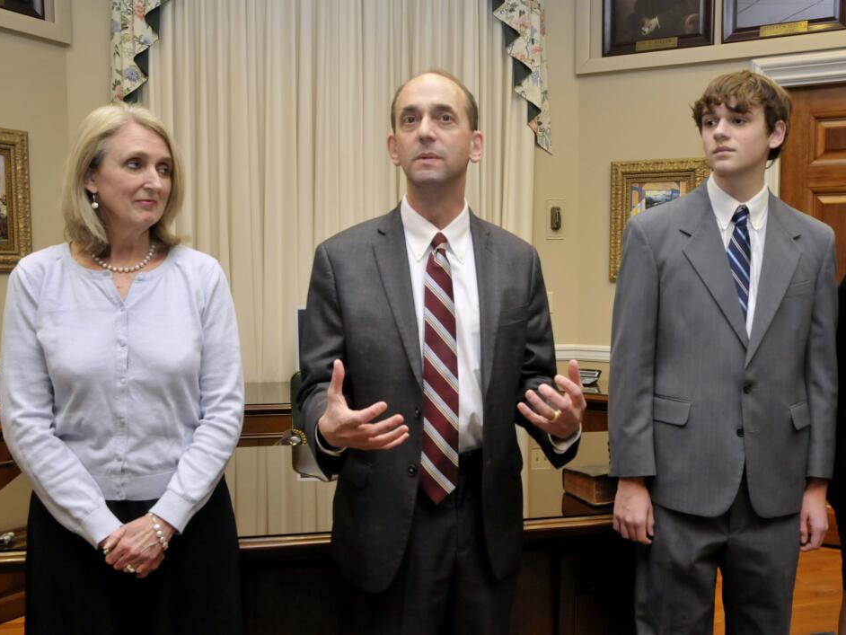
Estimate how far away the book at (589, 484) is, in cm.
193.0
